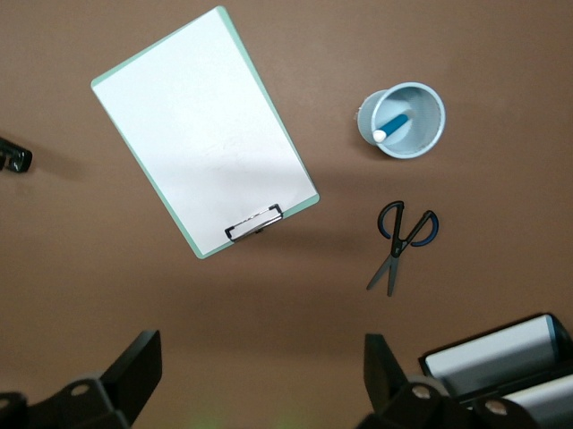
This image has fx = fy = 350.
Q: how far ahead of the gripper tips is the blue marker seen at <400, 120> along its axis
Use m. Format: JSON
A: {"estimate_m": 0.312}
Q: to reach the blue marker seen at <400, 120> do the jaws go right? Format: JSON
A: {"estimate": true}
